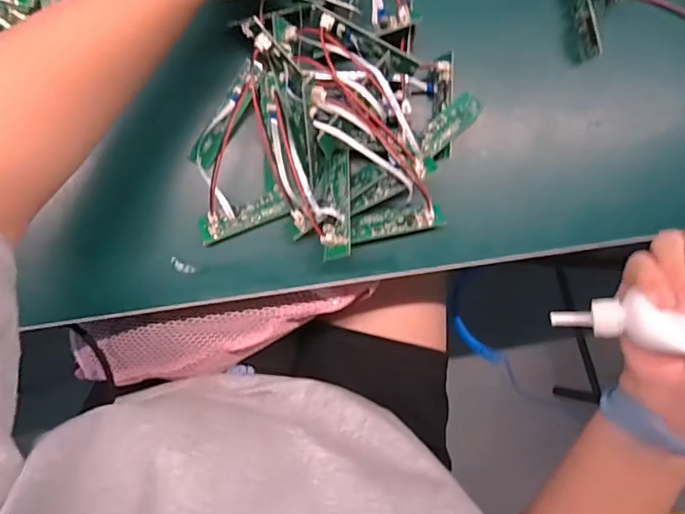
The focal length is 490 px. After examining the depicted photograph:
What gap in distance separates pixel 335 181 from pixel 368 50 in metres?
0.096

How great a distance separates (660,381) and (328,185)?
0.238 m

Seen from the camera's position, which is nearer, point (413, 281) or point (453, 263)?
point (453, 263)

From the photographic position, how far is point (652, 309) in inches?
10.29

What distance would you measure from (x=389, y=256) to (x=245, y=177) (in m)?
0.135

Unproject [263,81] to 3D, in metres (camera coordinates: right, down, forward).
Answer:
(-0.057, -0.126, 0.351)

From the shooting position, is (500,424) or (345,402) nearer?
(345,402)

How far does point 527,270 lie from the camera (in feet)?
1.978

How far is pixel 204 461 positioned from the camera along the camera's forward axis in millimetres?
254

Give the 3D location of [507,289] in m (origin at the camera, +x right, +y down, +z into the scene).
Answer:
(0.209, 0.041, 0.621)

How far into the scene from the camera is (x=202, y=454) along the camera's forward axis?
0.256 metres

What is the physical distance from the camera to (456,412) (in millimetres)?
662

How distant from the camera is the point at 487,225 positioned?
0.395 metres

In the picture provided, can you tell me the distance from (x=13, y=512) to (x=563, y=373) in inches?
21.19

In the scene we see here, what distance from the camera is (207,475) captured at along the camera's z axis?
0.816 ft

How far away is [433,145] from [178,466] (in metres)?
0.265

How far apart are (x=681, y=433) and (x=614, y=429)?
0.037 m

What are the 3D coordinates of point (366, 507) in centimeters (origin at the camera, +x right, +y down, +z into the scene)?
(1.3, 13.4, 27.2)

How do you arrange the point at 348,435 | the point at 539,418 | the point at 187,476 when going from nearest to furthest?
the point at 187,476, the point at 348,435, the point at 539,418

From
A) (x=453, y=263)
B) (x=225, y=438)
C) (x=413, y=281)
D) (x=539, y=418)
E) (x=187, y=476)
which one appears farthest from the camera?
(x=539, y=418)

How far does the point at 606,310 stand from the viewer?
0.274 m

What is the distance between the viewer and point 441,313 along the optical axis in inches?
20.96

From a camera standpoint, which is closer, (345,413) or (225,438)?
(225,438)
